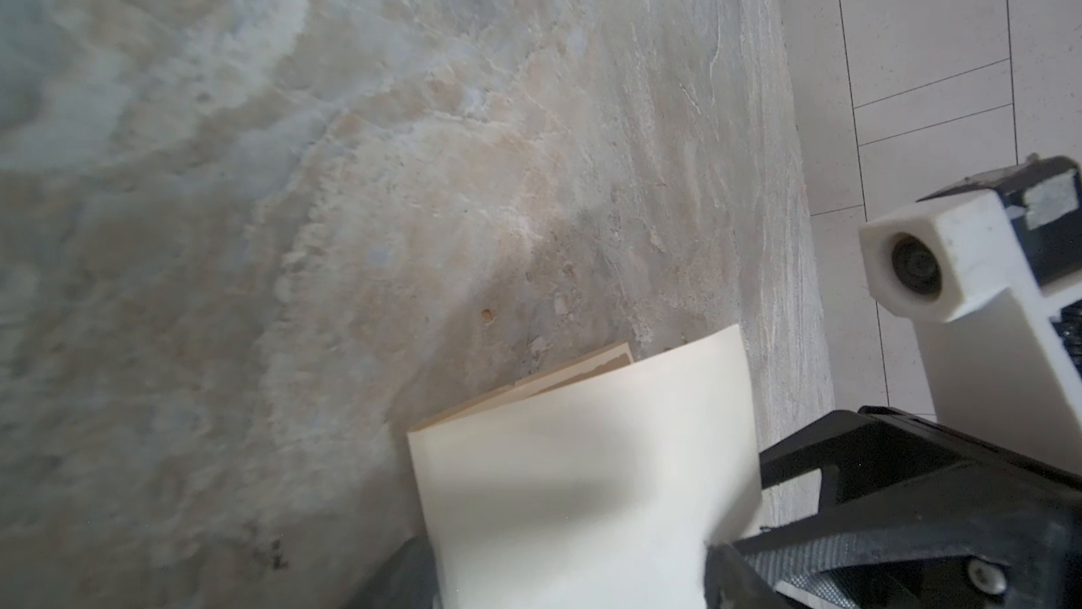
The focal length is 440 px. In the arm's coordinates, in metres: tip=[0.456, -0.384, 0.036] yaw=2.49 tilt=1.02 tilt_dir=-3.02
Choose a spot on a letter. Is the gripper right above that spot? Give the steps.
Letter: at (575, 489)
Where the gripper would land: (512, 546)
Offset right in the image: about 0.012 m
Offset up in the image: about 0.011 m
Image right, in the arm's axes = (cos(yaw), sin(yaw)) = (cos(2.49), sin(2.49)) = (-0.795, 0.606)
Image up, in the arm's axes = (-sin(yaw), cos(yaw)) = (-0.606, -0.795)
Move = offset right * image right + offset up * image up = 0.012 * (-0.795, 0.606) + 0.011 * (-0.606, -0.795) = (-0.016, -0.001) m
Target = tip + move = (0.456, -0.384) + (-0.016, -0.001) = (0.440, -0.385) m
Distance to move = sqrt((-0.016)^2 + (-0.001)^2) = 0.016 m
Lined up (within 0.02 m)? 0.016 < 0.02, so yes
